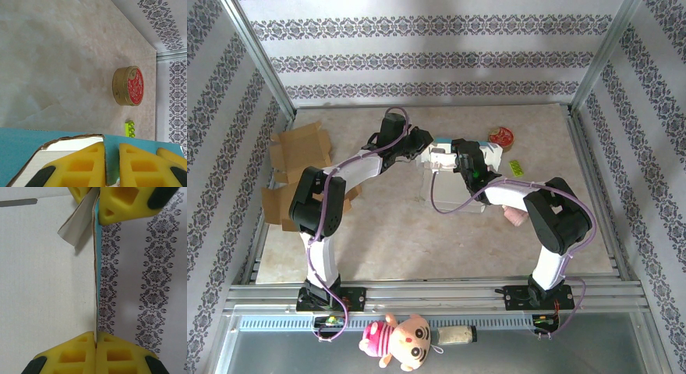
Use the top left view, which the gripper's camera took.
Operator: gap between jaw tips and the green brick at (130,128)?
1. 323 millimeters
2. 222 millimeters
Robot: 1
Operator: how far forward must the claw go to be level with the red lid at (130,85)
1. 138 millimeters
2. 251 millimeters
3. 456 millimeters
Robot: 2
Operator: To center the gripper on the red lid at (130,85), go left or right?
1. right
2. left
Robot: 1
